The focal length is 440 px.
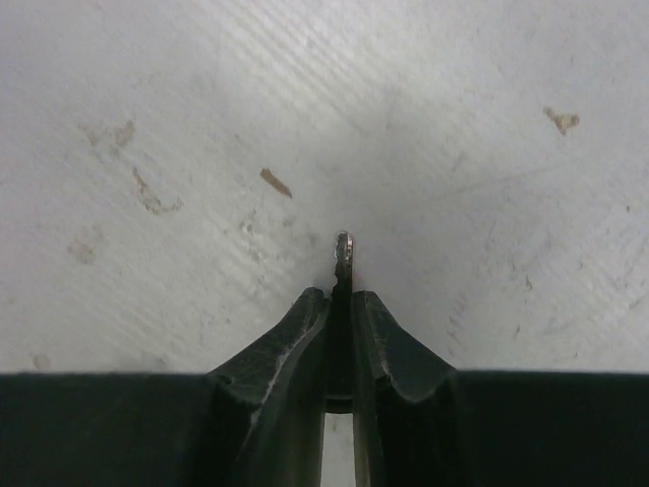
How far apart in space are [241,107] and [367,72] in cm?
4.1

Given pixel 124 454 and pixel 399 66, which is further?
pixel 399 66

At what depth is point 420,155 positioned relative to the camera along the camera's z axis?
138mm

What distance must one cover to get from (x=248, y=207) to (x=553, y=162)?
9.9 centimetres

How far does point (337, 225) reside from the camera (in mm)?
146

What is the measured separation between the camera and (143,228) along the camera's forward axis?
5.95 inches

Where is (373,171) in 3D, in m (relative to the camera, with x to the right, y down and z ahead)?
(0.016, -0.023, 0.141)

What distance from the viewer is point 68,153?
0.15 meters

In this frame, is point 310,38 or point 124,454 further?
point 310,38

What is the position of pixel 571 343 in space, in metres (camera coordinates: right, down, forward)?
(0.086, 0.035, 0.149)

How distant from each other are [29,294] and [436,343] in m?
0.14

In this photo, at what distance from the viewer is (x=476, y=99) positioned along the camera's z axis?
0.13 meters

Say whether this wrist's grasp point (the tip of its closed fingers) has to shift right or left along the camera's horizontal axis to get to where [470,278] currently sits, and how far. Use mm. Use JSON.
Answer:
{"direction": "right", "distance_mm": 44}

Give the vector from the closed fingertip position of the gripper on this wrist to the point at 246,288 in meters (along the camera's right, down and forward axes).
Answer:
(-0.031, -0.002, 0.004)

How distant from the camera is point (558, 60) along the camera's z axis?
0.422 ft

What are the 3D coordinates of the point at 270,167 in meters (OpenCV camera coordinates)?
(-0.017, -0.024, 0.143)

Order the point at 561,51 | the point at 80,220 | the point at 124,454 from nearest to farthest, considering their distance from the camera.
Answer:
1. the point at 124,454
2. the point at 561,51
3. the point at 80,220

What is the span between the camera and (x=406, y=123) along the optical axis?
0.448 feet

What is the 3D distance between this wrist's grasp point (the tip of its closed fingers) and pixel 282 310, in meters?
0.02

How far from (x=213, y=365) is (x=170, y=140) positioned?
0.261ft

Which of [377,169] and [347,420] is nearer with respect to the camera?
[377,169]

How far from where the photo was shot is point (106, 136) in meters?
0.14

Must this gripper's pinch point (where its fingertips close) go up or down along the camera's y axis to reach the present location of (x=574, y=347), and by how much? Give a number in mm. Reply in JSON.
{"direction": "down", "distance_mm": 18}

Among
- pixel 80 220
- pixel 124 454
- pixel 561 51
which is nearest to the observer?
pixel 124 454

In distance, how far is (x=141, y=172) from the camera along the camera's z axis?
14.7cm

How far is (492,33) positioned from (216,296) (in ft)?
0.40
